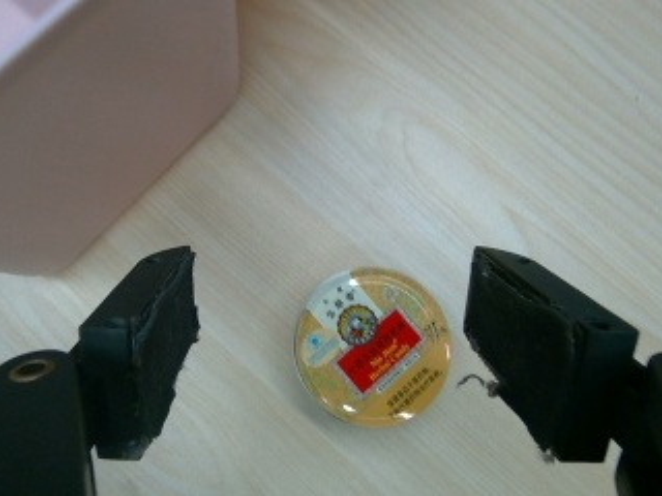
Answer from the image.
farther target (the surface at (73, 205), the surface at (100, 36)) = surface at (73, 205)
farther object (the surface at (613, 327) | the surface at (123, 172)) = surface at (123, 172)
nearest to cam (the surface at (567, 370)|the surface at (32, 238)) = surface at (567, 370)
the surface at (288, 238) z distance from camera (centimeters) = 23
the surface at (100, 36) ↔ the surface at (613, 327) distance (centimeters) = 13
